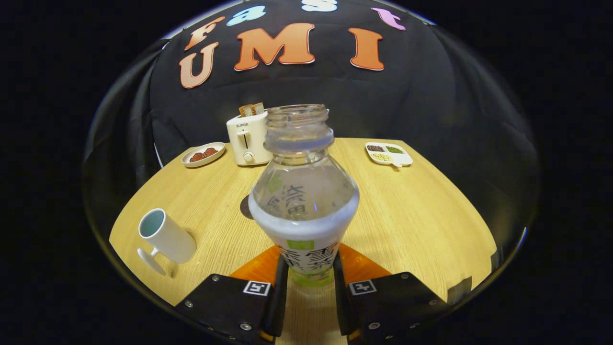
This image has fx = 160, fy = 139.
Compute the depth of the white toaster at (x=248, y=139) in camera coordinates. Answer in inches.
15.0 inches

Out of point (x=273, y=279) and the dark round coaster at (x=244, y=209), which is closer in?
point (x=273, y=279)

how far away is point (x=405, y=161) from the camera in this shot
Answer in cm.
40.9 centimeters

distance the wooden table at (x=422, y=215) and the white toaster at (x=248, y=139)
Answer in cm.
45.4 centimeters

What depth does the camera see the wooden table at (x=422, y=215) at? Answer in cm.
24.4 centimeters

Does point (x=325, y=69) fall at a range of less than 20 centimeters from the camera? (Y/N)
N

